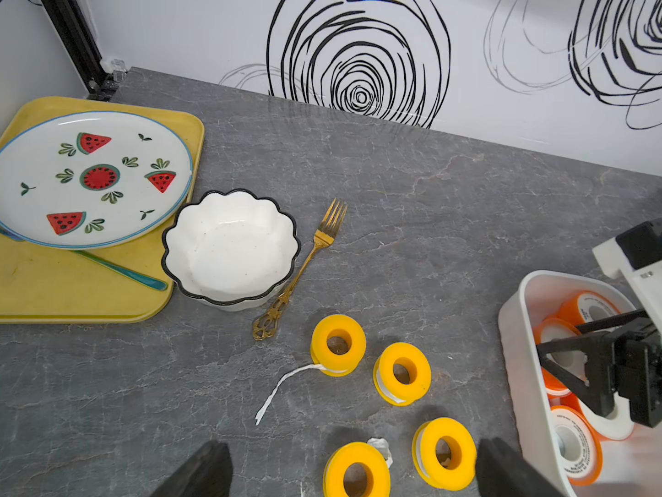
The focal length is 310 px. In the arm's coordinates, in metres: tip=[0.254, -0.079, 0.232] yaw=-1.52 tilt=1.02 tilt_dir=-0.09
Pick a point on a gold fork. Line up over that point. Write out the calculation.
Gold fork: pixel (265, 325)
Going straight down, the gripper lands at: (300, 466)
Gap right in the picture ≈ -0.049 m
Gap up in the picture ≈ 0.126 m
Picture right, in the arm's axes = (cos(yaw), sin(yaw)) = (cos(-1.52), sin(-1.52)) = (0.051, -0.999)
Picture up, in the arm's axes = (-sin(yaw), cos(yaw)) = (0.999, 0.051)
Move = gap right × picture right + gap up × picture up = -0.049 × (0.051, -0.999) + 0.126 × (0.999, 0.051) = (0.123, 0.055) m
Goal = tip + move = (0.254, -0.079) + (0.123, 0.055) = (0.377, -0.024) m
Length of the move = √(0.123² + 0.055²) = 0.135 m
Lined up before moving (within 0.02 m)? 0.135 ≥ 0.02, so no
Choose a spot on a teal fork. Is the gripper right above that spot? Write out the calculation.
Teal fork: pixel (115, 268)
Going straight down, the gripper lands at: (300, 466)
Gap right in the picture ≈ -0.213 m
Gap up in the picture ≈ 0.175 m
Picture right, in the arm's axes = (cos(yaw), sin(yaw)) = (cos(-1.52), sin(-1.52)) = (0.051, -0.999)
Picture up, in the arm's axes = (-sin(yaw), cos(yaw)) = (0.999, 0.051)
Move = gap right × picture right + gap up × picture up = -0.213 × (0.051, -0.999) + 0.175 × (0.999, 0.051) = (0.164, 0.222) m
Goal = tip + move = (0.254, -0.079) + (0.164, 0.222) = (0.418, 0.143) m
Length of the move = √(0.164² + 0.222²) = 0.276 m
Lined up (within 0.02 m)? 0.276 ≥ 0.02, so no
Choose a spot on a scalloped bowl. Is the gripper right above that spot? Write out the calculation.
Scalloped bowl: pixel (231, 243)
Going straight down, the gripper lands at: (300, 466)
Gap right in the picture ≈ -0.101 m
Gap up in the picture ≈ 0.218 m
Picture right, in the arm's axes = (cos(yaw), sin(yaw)) = (cos(-1.52), sin(-1.52)) = (0.051, -0.999)
Picture up, in the arm's axes = (-sin(yaw), cos(yaw)) = (0.999, 0.051)
Move = gap right × picture right + gap up × picture up = -0.101 × (0.051, -0.999) + 0.218 × (0.999, 0.051) = (0.213, 0.112) m
Goal = tip + move = (0.254, -0.079) + (0.213, 0.112) = (0.467, 0.033) m
Length of the move = √(0.213² + 0.112²) = 0.241 m
Lined up (within 0.02 m)? 0.241 ≥ 0.02, so no
